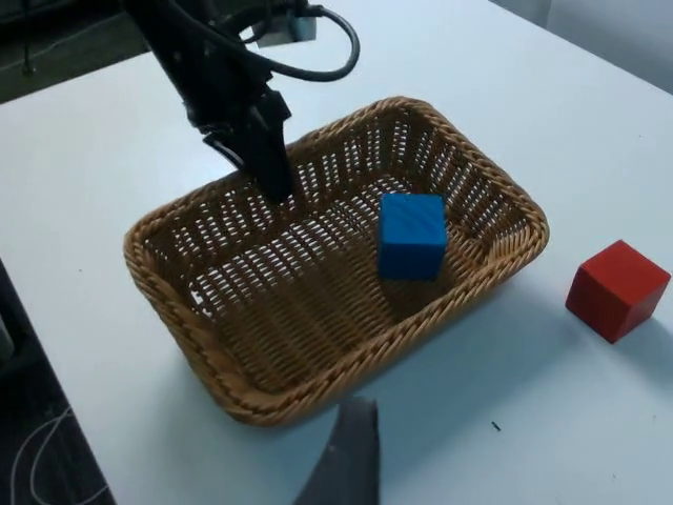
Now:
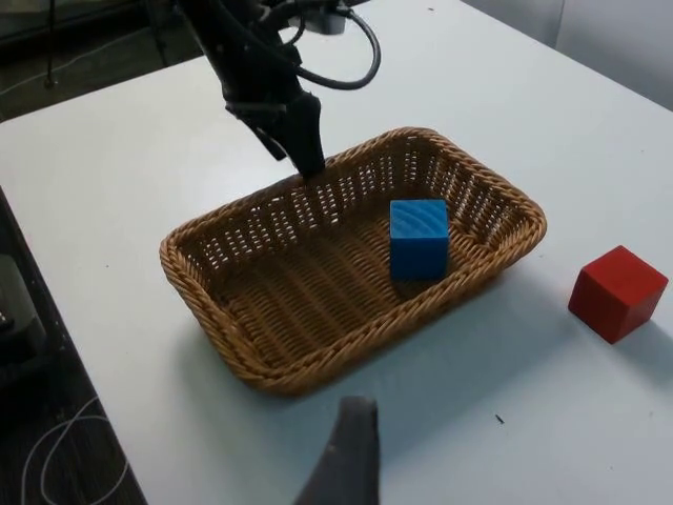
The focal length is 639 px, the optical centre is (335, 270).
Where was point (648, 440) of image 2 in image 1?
[651, 447]
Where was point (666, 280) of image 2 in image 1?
[668, 276]
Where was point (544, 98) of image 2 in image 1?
[536, 82]
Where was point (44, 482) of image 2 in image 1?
[32, 482]
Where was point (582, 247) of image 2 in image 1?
[578, 241]
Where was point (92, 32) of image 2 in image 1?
[71, 17]
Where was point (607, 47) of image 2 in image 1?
[601, 28]
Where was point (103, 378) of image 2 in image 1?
[75, 391]
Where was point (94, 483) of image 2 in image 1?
[83, 482]
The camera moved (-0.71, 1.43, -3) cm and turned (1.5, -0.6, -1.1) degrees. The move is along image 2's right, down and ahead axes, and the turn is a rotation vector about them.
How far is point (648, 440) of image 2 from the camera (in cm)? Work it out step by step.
Match in image 1: (651, 447)
Lens distortion: small
Without the rotation = (651, 447) rotated by (-1.5, 0.6, 1.1) degrees = (658, 472)
Disparity in y = 472 − 440 = 32 px
Pixels from centre = 472 − 270 = 202 px
Depth = (focal length × move down − pixels from centre × move ahead) ÷ disparity = (639 × 1.43 − 202 × (-3)) ÷ 32 = (913.77 − (-606)) ÷ 32 = 1519.77 ÷ 32 = 47.5 cm
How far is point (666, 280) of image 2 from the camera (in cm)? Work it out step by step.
Match in image 1: (668, 276)
Lens distortion: small
Without the rotation = (668, 276) rotated by (-1.5, 0.6, 1.1) degrees = (676, 299)
Disparity in y = 299 − 280 = 19 px
Pixels from centre = 299 − 270 = 29 px
Depth = (focal length × move down − pixels from centre × move ahead) ÷ disparity = (639 × 1.43 − 29 × (-3)) ÷ 19 = (913.77 − (-87)) ÷ 19 = 1000.77 ÷ 19 = 52.7 cm
